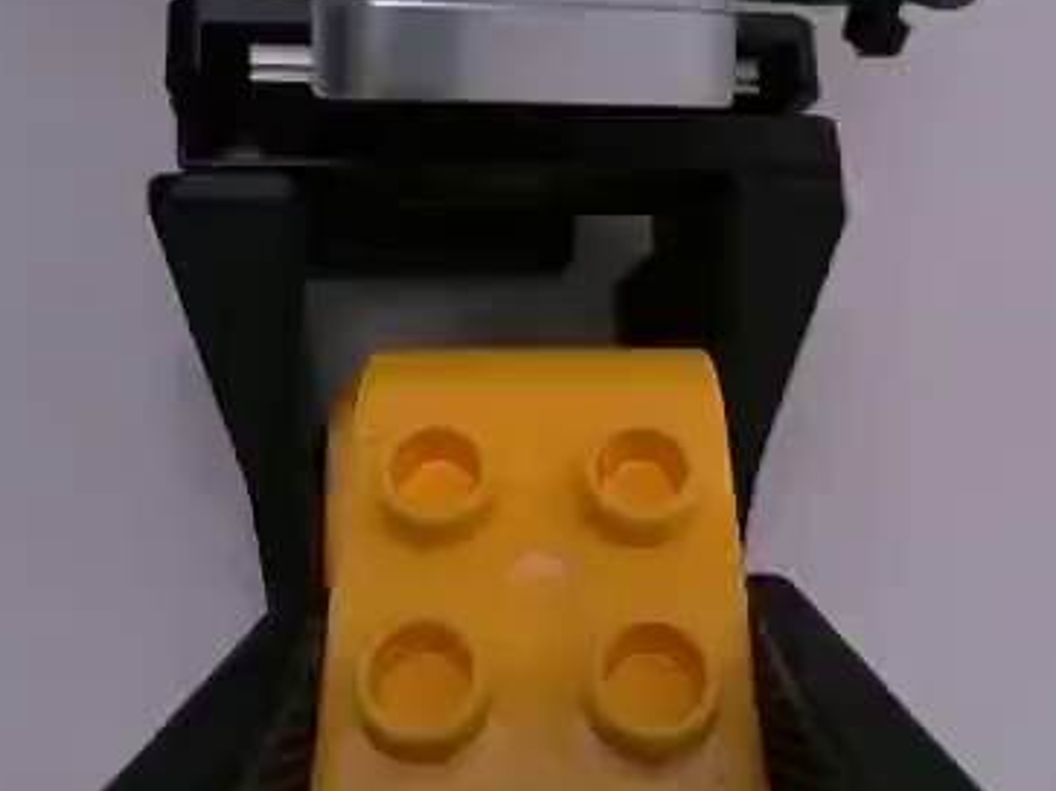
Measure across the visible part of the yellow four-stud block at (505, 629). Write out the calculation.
Physical size: about 3.1 cm
Endpoints: (327, 629), (749, 629)
Apparent size = 749 - 327 = 422 px
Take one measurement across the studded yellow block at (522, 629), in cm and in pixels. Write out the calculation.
Physical size: about 3.1 cm
Endpoints: (327, 629), (749, 629)
Apparent size = 749 - 327 = 422 px
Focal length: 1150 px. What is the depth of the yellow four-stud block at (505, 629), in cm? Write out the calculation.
Depth = focal length * physical size / apparent size = 1150 * 3.1 / 422 = 8.4 cm
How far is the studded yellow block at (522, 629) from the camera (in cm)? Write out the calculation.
Depth = focal length * physical size / apparent size = 1150 * 3.1 / 422 = 8.4 cm
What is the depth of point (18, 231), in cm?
22.9
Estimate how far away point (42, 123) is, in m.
0.246
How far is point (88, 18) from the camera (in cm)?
26.6
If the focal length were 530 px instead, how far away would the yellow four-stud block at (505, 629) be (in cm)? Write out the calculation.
Depth = focal length * physical size / apparent size = 530 * 3.1 / 422 = 3.9 cm
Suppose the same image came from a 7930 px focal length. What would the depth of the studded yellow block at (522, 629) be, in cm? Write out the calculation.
Depth = focal length * physical size / apparent size = 7930 * 3.1 / 422 = 58.3 cm
